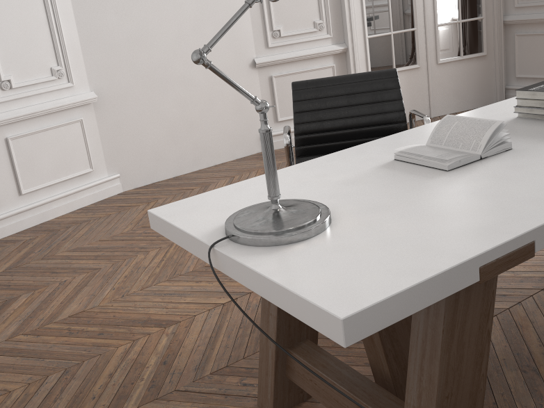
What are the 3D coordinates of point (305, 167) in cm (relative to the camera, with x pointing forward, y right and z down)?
(204, 11, -12)

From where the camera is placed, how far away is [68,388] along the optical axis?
2330 mm

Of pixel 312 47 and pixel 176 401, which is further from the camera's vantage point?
pixel 312 47

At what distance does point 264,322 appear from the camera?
79.7 inches

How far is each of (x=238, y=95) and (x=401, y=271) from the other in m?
4.12

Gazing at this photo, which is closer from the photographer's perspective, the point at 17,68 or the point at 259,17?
the point at 17,68

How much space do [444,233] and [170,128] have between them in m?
3.78

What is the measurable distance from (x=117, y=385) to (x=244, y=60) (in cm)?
343

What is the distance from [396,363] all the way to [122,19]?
357 cm

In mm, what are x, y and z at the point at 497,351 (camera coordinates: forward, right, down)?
(2236, 793, 517)

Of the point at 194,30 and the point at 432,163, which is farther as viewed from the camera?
the point at 194,30

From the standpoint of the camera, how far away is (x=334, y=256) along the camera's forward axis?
4.41 feet

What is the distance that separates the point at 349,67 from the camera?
5438 millimetres

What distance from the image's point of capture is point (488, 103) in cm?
598

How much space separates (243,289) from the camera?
293 centimetres

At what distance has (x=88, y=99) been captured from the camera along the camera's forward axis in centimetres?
442

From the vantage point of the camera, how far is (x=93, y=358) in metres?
2.51

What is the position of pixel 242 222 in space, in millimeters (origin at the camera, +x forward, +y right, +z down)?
(1531, -74, 46)

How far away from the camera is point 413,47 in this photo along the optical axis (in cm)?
558

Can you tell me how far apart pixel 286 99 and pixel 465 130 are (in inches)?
139

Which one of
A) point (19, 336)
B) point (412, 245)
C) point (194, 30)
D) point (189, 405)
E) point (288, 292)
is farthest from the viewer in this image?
point (194, 30)

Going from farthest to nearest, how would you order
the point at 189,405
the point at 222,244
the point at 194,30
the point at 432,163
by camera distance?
the point at 194,30
the point at 189,405
the point at 432,163
the point at 222,244

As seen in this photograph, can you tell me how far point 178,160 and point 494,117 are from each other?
10.2ft
